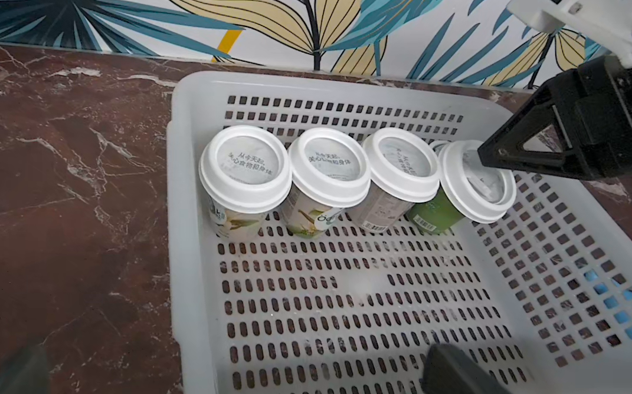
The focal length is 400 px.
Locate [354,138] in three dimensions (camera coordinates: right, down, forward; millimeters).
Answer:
(35, -56, 402)

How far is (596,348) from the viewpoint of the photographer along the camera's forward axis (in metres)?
0.363

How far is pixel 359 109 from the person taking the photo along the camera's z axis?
15.26 inches

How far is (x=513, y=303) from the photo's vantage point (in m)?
0.413

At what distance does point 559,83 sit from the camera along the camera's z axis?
0.967 ft

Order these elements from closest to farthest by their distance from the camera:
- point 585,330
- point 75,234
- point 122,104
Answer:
point 75,234
point 585,330
point 122,104

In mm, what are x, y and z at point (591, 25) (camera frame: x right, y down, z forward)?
(184, -113, 304)

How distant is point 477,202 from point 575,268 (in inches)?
3.28

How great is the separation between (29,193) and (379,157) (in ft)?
0.990

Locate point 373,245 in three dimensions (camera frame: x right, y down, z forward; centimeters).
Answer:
(5.0, 4.1, 40.8)

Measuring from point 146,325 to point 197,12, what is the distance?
1.193ft

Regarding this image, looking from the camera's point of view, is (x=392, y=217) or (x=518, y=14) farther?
(x=392, y=217)

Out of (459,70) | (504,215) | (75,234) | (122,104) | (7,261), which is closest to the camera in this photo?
(7,261)

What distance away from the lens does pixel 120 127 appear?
0.377m

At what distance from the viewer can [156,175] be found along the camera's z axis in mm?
363

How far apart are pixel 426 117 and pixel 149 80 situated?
310 mm

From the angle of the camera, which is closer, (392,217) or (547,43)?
(392,217)

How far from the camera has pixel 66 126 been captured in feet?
1.156

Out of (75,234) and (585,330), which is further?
(585,330)

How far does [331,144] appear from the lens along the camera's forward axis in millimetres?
353

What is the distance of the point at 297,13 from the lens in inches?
20.78

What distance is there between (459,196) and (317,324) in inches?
6.45

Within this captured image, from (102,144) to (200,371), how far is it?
262 millimetres
